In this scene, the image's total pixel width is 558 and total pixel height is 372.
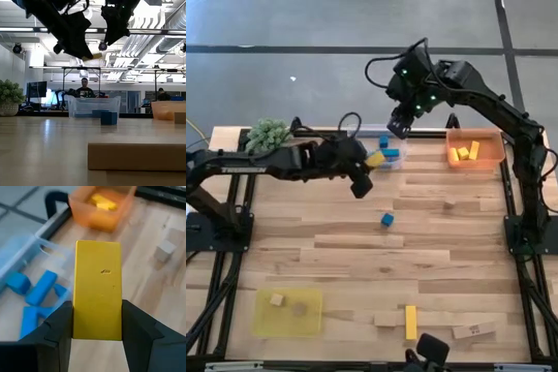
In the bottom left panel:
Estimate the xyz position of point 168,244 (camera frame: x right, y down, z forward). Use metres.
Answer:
(0.158, -0.073, 0.363)

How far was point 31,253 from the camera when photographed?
0.350m

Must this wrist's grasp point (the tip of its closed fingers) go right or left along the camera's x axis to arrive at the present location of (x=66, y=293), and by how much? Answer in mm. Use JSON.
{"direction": "left", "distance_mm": 47}

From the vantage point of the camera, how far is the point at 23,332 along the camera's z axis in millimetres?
262

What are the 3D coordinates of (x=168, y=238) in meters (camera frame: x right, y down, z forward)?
(0.180, -0.098, 0.417)

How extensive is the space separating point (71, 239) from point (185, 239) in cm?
27.5

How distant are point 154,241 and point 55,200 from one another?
0.287 meters

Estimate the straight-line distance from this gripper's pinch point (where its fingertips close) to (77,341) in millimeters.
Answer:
190

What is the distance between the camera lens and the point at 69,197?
39.3 centimetres

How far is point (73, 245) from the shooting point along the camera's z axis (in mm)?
396

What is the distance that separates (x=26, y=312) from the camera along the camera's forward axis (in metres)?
0.280

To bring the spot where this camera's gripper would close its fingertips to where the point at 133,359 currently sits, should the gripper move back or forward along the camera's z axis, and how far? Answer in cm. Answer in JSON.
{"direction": "back", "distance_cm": 3.0}

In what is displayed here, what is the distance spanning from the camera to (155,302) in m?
0.323

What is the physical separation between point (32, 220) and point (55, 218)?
1658 mm

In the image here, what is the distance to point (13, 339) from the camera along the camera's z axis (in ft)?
0.896

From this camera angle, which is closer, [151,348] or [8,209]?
[151,348]

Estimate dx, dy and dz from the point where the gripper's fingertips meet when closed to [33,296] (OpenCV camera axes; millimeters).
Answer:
(-110, 12, 185)

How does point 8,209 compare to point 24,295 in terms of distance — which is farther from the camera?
point 8,209

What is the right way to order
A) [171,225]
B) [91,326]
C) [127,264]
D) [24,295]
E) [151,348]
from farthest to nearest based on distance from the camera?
[171,225] > [127,264] > [24,295] > [91,326] > [151,348]

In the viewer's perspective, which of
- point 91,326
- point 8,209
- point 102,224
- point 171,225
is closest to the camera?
point 91,326

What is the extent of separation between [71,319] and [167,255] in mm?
320

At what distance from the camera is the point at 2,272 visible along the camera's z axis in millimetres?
298

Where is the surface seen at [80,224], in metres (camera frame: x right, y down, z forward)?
(-0.033, -0.143, 0.438)

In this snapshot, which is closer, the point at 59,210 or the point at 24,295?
the point at 24,295

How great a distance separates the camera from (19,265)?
1.087 ft

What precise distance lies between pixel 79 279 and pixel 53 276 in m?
0.238

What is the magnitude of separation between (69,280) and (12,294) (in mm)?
117
